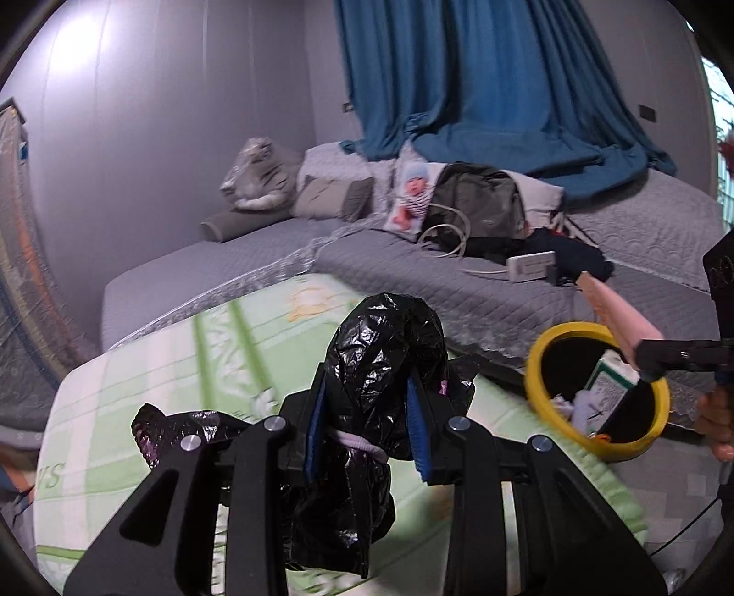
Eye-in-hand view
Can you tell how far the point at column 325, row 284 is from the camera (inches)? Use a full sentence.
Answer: From the viewpoint of this photo, the point at column 325, row 284 is 21.8in away.
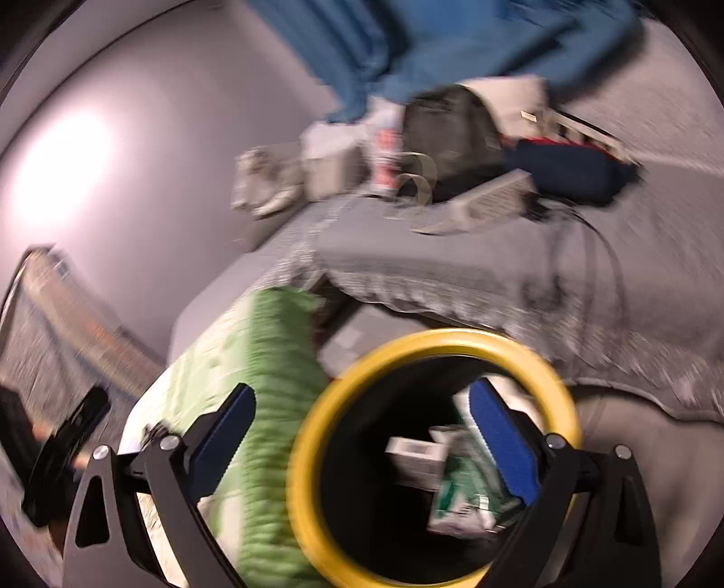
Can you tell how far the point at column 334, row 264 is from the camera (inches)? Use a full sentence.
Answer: From the viewpoint of this photo, the point at column 334, row 264 is 42.4in away.
